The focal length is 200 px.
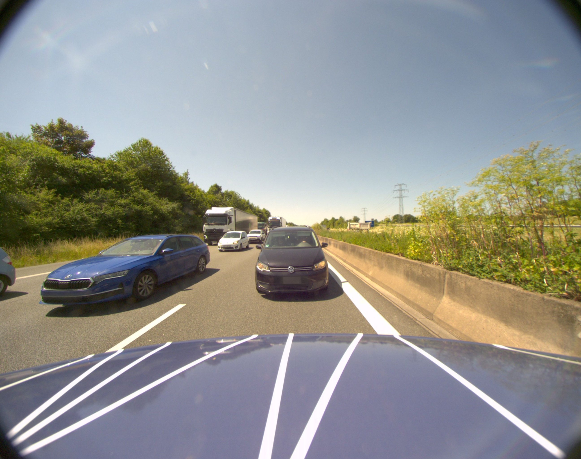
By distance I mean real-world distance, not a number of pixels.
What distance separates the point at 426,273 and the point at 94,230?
24.0 m

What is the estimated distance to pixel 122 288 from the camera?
162 inches

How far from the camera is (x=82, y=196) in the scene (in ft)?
62.6

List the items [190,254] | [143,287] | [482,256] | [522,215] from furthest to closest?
1. [190,254]
2. [143,287]
3. [482,256]
4. [522,215]

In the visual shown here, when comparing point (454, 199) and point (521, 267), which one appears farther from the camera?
point (454, 199)

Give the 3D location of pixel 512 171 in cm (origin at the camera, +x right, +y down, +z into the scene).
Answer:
(283, -78, 261)

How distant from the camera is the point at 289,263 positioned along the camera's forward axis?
15.2 feet

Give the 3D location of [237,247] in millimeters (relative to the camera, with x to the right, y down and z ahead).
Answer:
(-3859, 1146, 14432)

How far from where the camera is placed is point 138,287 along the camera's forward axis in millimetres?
4511

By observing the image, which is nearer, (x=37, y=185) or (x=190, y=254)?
(x=190, y=254)

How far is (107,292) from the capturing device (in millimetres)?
3934

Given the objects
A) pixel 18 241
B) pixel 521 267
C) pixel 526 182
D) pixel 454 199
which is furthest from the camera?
pixel 18 241

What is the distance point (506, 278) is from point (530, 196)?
3.61 feet

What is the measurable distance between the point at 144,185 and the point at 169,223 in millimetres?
8035

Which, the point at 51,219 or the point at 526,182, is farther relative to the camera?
the point at 51,219

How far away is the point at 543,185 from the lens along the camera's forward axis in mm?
2388

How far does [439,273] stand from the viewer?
346 cm

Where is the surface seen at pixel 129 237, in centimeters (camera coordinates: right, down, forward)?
(-1629, 60, 2048)

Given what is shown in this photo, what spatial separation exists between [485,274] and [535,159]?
1599 millimetres

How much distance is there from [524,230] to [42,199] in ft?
81.4

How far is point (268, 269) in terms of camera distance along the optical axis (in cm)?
445

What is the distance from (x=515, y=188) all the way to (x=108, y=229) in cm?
2518

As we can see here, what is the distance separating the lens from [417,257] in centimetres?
449
